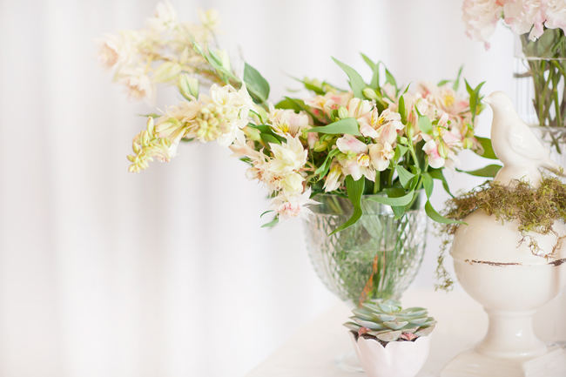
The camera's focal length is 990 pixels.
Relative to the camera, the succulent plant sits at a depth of 1.2 metres.
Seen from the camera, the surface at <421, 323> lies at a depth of 1.2 metres.
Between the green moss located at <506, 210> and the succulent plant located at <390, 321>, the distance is 0.2 metres.
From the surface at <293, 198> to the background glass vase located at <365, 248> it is 0.2 metres.
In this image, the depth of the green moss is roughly 1.2 metres.
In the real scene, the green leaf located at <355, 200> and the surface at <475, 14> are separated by 0.3 metres, point to point.
